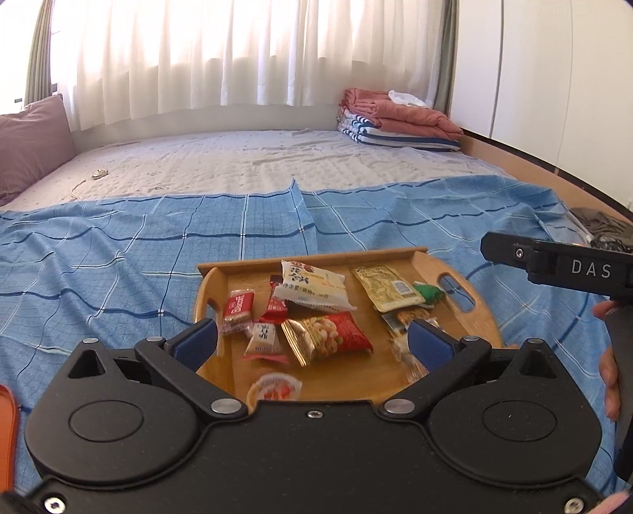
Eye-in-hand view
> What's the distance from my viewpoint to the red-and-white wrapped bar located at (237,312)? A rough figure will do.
Estimated at 32 cm.
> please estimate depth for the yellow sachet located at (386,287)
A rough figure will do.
Approximately 39 cm.
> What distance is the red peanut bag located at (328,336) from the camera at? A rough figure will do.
It's about 29 cm away.
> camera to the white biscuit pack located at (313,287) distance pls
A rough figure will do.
Roughly 34 cm from the viewpoint.
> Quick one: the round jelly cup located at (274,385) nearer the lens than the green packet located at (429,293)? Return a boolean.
true
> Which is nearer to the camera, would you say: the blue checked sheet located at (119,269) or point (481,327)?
Point (481,327), by the look of it.
